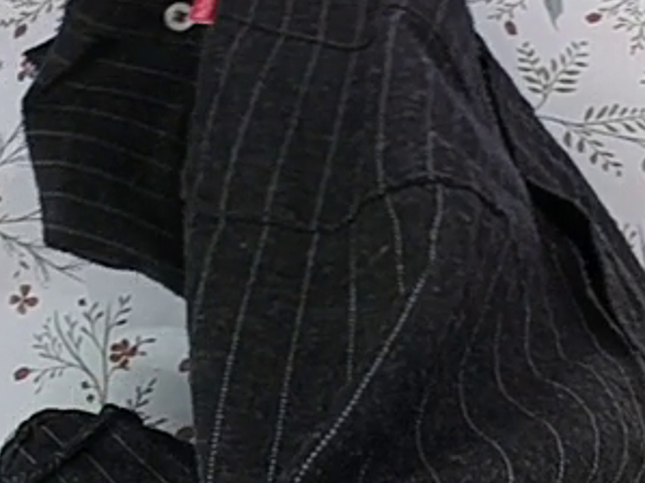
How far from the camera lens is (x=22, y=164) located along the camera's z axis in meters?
0.354

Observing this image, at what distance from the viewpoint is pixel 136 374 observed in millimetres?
311

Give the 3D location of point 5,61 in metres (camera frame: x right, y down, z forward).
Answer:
(-0.179, -0.103, 0.382)

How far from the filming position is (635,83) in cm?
35.9

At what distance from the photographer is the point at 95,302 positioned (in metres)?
0.324

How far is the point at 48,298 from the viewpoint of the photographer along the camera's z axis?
12.81 inches

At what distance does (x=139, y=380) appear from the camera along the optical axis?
310 millimetres

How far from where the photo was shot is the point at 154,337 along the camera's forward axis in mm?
317

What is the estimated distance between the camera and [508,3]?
15.01 inches

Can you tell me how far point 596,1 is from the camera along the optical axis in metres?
0.381
